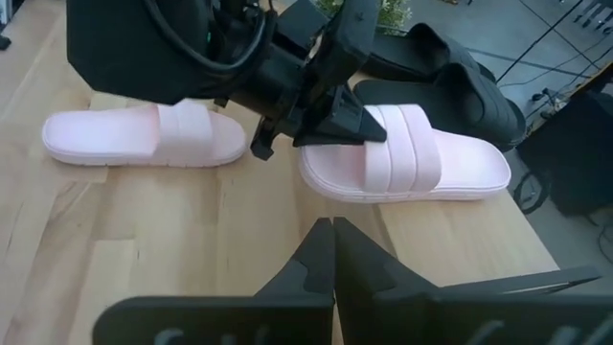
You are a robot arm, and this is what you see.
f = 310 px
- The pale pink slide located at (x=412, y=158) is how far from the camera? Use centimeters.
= 28.4
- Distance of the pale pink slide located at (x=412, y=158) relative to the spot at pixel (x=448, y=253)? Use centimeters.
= 9.7
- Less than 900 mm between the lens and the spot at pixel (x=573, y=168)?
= no
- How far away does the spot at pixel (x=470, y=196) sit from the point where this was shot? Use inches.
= 13.1
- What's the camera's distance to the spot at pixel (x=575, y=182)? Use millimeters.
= 2035
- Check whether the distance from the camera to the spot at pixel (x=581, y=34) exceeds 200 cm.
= yes
